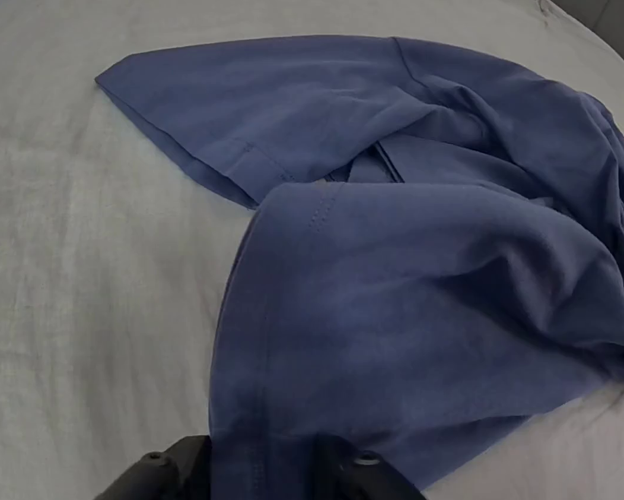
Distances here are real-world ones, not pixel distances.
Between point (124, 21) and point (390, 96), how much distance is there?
0.266 meters

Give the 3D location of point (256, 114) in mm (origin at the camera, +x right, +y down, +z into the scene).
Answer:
(-28, -75, 174)

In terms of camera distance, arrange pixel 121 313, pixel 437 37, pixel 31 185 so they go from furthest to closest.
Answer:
pixel 437 37 → pixel 31 185 → pixel 121 313

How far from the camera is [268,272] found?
0.106m

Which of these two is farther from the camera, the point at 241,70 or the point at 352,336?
the point at 241,70

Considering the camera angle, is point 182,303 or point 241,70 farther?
point 241,70

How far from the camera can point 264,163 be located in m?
0.156

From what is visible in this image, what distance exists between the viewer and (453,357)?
0.401 feet

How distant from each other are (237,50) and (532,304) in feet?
0.753

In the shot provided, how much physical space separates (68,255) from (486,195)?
0.580ft

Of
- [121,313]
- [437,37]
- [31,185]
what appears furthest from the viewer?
[437,37]

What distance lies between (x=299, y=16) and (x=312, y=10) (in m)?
0.027

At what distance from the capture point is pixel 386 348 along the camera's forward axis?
115 millimetres

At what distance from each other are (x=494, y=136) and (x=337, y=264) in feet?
0.517

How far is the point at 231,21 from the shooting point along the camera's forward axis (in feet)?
0.831

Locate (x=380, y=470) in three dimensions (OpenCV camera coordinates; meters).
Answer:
(0.020, 0.058, 0.077)

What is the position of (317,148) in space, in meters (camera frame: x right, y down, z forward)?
(0.003, -0.051, 0.164)

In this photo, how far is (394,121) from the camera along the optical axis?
0.573ft

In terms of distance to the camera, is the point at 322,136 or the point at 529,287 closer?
the point at 529,287

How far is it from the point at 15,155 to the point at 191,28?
0.179 meters

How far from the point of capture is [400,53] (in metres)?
0.213

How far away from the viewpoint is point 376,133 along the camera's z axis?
171mm

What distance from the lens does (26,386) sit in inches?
3.65
